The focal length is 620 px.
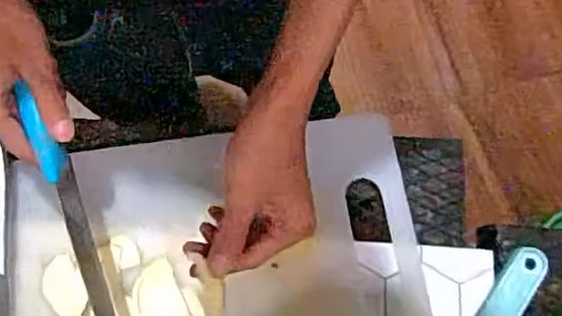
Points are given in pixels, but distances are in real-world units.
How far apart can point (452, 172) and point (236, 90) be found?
215 millimetres

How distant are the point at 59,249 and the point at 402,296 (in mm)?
297

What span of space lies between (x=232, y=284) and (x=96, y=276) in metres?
0.141

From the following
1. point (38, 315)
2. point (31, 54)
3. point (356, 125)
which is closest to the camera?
point (31, 54)

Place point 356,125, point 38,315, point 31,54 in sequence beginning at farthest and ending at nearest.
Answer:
point 356,125 > point 38,315 > point 31,54

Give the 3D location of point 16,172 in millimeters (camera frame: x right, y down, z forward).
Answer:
(-231, 14, 513)

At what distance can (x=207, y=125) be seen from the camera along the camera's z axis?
0.566 meters

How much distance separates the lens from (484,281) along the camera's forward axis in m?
0.567

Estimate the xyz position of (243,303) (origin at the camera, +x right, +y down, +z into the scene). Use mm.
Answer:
(-33, 123, 534)

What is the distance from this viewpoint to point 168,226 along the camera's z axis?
21.45 inches

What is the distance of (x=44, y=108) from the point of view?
41.4 cm

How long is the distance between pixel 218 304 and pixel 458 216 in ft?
0.758

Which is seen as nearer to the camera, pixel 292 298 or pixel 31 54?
pixel 31 54

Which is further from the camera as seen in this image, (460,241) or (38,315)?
(460,241)

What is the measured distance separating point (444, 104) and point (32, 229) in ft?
1.271

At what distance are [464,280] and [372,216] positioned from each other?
3.69 inches

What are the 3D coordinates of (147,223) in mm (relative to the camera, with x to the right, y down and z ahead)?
(-119, 58, 543)

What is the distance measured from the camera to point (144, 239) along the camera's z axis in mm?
538

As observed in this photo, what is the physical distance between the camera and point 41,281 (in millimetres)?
513

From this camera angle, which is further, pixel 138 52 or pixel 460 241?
pixel 460 241

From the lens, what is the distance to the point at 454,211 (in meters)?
0.591

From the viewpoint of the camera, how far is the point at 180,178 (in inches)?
21.97

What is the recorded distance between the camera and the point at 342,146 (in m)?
0.577
